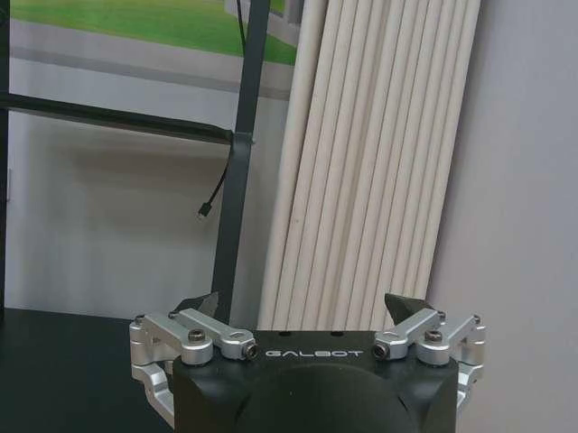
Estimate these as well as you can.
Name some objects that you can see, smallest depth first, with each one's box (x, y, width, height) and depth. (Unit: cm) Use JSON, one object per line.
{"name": "black metal frame", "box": [0, 0, 270, 322], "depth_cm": 65.8}
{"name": "beige folding curtain", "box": [259, 0, 221, 329], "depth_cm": 73.6}
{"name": "green landscape picture", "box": [11, 0, 285, 65], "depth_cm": 82.9}

